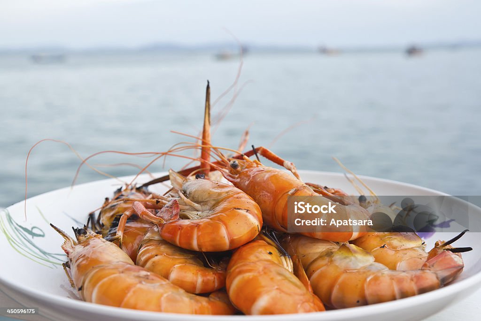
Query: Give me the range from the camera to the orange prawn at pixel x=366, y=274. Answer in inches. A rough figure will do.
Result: 15 in
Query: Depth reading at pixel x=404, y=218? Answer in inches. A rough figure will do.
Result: 20 in
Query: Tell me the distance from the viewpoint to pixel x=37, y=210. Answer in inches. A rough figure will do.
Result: 20 in
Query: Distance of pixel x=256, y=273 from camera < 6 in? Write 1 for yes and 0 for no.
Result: 0
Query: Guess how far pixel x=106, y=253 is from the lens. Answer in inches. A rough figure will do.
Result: 16 in
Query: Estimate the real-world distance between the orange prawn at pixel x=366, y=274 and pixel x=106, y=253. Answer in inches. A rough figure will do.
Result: 6 in
